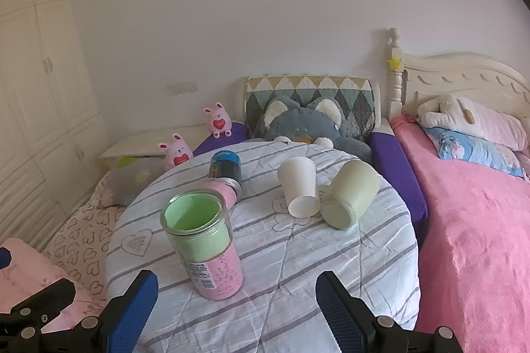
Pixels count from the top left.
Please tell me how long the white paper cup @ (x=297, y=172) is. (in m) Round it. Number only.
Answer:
0.10
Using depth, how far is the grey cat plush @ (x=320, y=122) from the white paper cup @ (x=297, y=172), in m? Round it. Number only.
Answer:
0.72
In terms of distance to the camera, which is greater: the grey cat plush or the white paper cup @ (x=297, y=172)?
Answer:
grey cat plush
